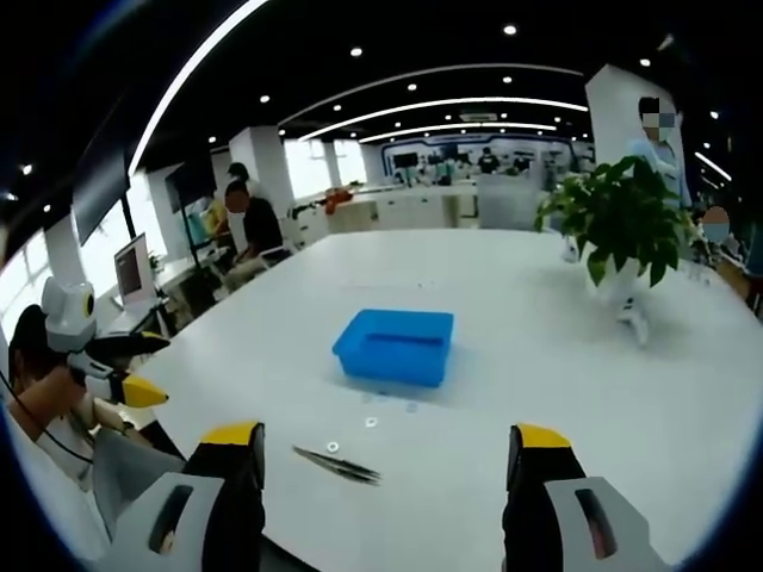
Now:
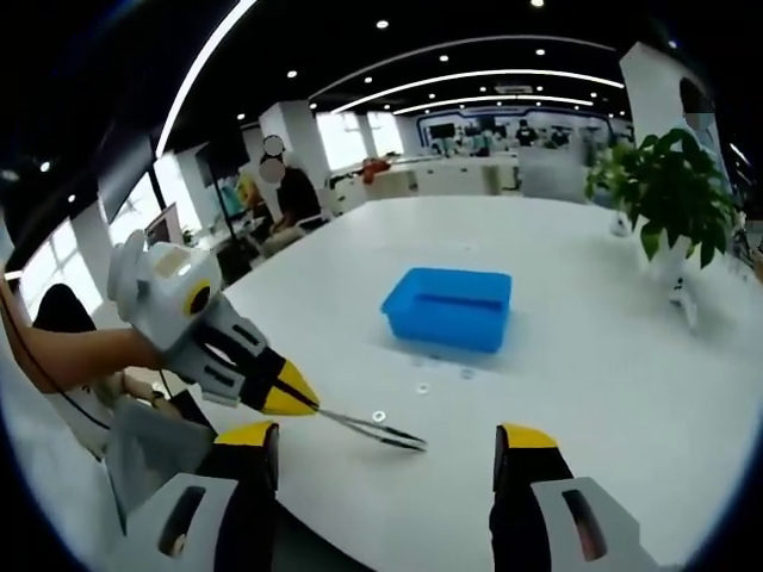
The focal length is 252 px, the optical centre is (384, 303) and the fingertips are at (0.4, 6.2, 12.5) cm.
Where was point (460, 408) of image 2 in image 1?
[406, 439]
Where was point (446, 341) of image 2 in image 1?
[393, 378]
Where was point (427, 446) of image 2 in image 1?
[380, 477]
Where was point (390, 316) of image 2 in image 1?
[341, 357]
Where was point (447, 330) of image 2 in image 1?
[392, 368]
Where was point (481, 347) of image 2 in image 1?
[424, 382]
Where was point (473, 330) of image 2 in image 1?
[417, 367]
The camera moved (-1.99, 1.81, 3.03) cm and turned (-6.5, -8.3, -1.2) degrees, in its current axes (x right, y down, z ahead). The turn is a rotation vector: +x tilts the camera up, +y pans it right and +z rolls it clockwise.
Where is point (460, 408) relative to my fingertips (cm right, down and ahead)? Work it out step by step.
Match in image 1: (406, 439)
Lens distortion: too large to triangulate
Depth by eye ≈ 24.7 cm
Right of the camera ≈ 8.2 cm
Down from the camera ≈ 11.3 cm
From the fingertips = (right, down, depth) - fingertips = (8.2, 11.3, 24.7) - (0.4, 6.2, 12.5) = (7.8, 5.1, 12.2) cm
Between the fingers? no
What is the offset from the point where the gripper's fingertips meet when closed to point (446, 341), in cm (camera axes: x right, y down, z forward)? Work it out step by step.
Match in image 1: (393, 378)
Lens distortion: too large to triangulate
Depth by eye ≈ 32.4 cm
Right of the camera ≈ 8.2 cm
Down from the camera ≈ 5.0 cm
From the fingertips = (right, down, depth) - fingertips = (8.2, 5.0, 32.4) - (0.4, 6.2, 12.5) = (7.8, -1.2, 19.9) cm
Between the fingers? no
